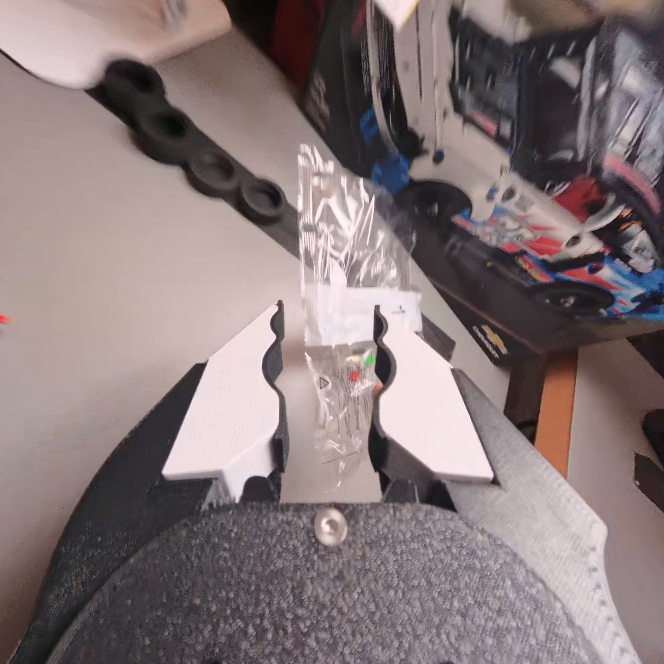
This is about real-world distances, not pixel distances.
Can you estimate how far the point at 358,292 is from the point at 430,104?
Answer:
16.6 centimetres
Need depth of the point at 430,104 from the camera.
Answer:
23.3 centimetres
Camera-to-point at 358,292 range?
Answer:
26.8 centimetres
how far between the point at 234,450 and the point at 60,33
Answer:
37.3 centimetres
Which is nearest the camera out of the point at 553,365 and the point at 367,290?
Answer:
The point at 367,290
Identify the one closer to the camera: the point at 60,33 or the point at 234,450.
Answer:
The point at 234,450
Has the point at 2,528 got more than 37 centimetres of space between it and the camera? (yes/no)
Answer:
No
